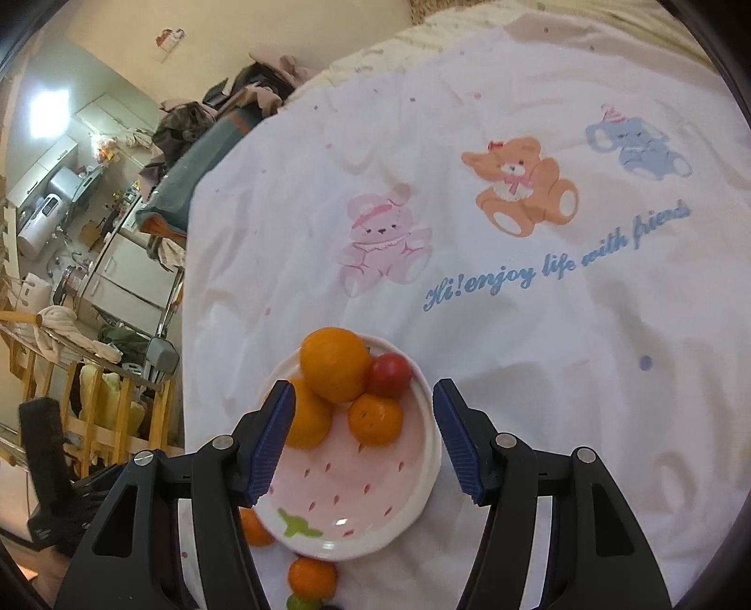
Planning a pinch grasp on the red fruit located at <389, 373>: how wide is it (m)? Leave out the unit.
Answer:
0.032
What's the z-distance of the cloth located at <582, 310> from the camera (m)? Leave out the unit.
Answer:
0.162
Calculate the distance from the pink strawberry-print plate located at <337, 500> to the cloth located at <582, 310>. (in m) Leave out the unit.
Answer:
0.243
